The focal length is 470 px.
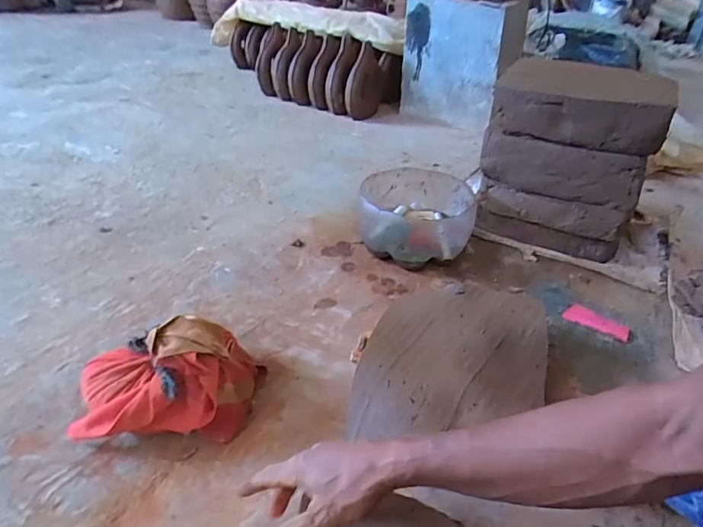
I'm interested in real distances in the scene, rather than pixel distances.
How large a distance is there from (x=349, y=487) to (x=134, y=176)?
104.9cm

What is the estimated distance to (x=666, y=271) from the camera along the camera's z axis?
0.922 metres

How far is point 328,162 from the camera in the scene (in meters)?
1.319

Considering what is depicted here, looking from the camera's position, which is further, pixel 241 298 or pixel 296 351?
pixel 241 298

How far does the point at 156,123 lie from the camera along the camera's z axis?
1.527 m

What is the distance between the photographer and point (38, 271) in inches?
35.33

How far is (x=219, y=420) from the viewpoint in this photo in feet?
1.988

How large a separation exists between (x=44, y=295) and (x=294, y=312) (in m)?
0.412

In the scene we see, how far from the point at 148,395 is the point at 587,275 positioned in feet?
2.606

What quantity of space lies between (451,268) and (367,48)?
957mm

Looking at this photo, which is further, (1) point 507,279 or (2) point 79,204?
(2) point 79,204

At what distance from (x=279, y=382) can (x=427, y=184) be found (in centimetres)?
55.1

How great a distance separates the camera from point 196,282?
2.873ft

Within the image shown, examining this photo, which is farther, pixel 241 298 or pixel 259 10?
pixel 259 10

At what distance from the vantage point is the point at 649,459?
1.104ft

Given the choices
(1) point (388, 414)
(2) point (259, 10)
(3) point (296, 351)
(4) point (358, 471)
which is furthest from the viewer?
(2) point (259, 10)

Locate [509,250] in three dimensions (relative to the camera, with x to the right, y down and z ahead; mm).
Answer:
(338, -27, 985)

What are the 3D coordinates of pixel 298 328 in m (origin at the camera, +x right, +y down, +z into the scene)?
(-0.084, 0.107, 0.789)

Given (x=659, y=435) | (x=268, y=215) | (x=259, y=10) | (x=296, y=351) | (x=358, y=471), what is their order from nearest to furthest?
(x=659, y=435)
(x=358, y=471)
(x=296, y=351)
(x=268, y=215)
(x=259, y=10)

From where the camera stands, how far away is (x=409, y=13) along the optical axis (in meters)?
1.608

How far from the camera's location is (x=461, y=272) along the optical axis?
91.6 cm

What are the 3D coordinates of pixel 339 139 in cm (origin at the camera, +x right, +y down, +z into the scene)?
(-3.5, -39.2, 150.8)

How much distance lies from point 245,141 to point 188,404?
0.992 m
